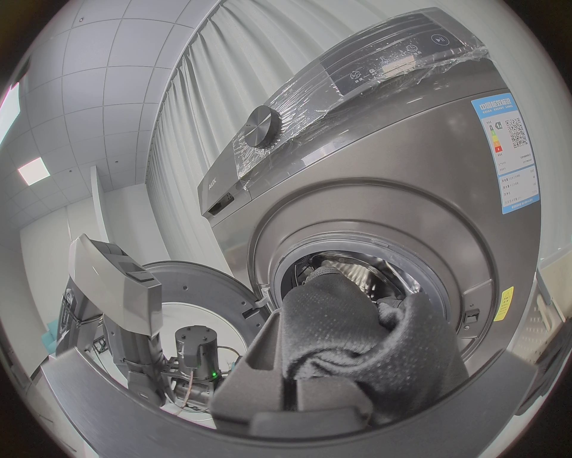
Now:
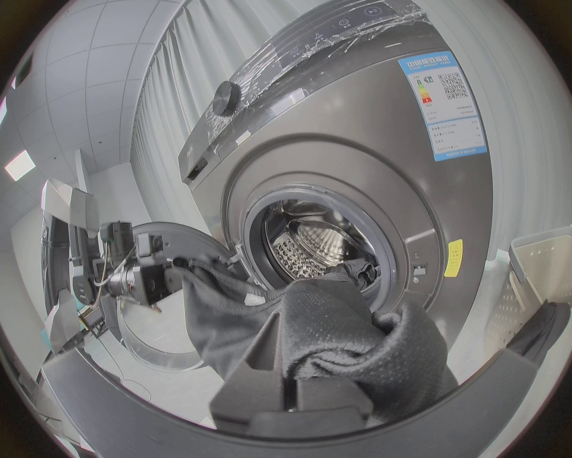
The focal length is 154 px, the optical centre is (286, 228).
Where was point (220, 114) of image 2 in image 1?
[255, 145]
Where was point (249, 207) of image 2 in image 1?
[284, 254]
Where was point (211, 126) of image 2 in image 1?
[241, 158]
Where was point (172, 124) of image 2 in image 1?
[190, 151]
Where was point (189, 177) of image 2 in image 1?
[210, 212]
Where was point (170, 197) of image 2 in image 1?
[185, 223]
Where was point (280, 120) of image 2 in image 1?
[333, 160]
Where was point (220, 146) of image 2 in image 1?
[251, 183]
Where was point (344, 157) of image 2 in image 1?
[410, 206]
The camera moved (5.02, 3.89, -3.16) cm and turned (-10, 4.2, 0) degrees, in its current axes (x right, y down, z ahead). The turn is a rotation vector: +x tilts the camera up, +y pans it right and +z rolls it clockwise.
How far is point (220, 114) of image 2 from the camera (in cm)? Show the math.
In image 1: (255, 145)
Lens distortion: too large to triangulate
Depth by eye ≈ 20.0 cm
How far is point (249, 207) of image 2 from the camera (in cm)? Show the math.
In image 1: (284, 254)
Lens distortion: small
Corrected for the turn = (284, 254) rotated by (10, -4.2, 0) degrees = (273, 227)
Shift in x = 273 − 249 = 24 px
Pixels from centre = 273 − 286 = -13 px
Depth = (focal length × move right − pixels from centre × move ahead) / shift = (154 × 5.02 − (-13) × (-3.16)) / 24 = (773.08 − 41.08) / 24 = 732 / 24 = 30.5 cm
